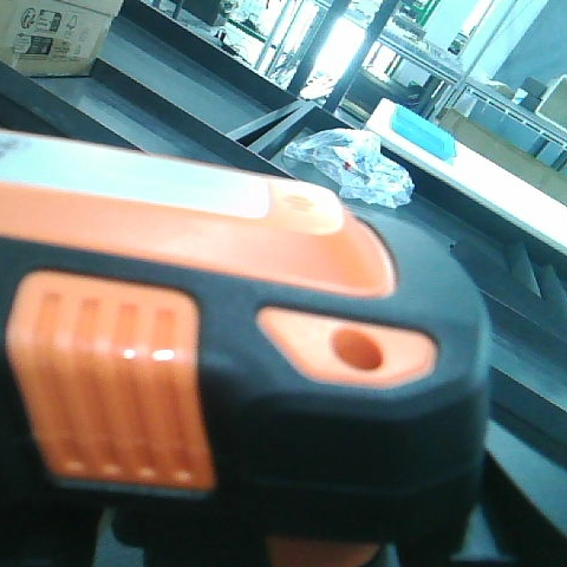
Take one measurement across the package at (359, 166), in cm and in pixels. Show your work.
True size ≈ 28.8 cm
Endpoints: (314, 134), (408, 201)
Apparent size = √((408 − 314)² + (201 − 134)²) = 115 px
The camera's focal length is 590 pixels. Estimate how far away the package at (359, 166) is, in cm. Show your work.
Distance = focal length × true size / apparent size = 590 × 28.8 / 115 = 147.8 cm
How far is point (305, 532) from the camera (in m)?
0.065
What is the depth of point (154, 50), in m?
1.603
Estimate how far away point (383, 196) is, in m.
1.373
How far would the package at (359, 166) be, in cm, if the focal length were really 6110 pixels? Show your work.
Distance = focal length × true size / apparent size = 6110 × 28.8 / 115 = 1530.2 cm
